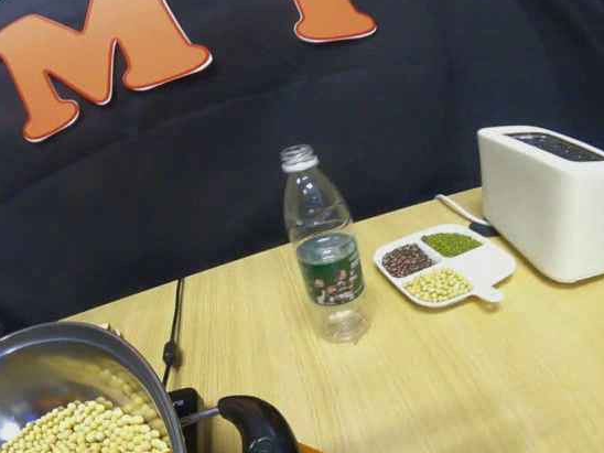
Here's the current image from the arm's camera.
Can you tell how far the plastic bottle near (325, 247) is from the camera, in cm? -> 31.6
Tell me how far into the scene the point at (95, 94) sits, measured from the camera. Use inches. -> 18.7
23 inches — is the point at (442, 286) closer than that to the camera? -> yes
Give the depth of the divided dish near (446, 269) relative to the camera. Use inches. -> 16.2
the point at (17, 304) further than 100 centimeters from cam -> no
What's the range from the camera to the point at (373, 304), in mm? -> 413
